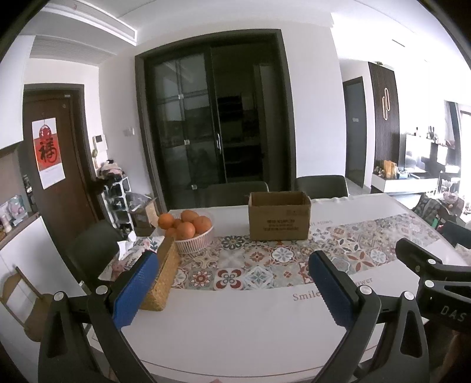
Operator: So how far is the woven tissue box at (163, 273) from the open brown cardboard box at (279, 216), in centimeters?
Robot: 44.2 centimeters
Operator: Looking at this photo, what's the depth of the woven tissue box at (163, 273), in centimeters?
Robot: 48.1 centimeters
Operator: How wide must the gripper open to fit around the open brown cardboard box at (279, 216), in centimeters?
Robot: 23.3 centimeters
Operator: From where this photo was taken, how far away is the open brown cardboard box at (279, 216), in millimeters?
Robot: 648 millimeters
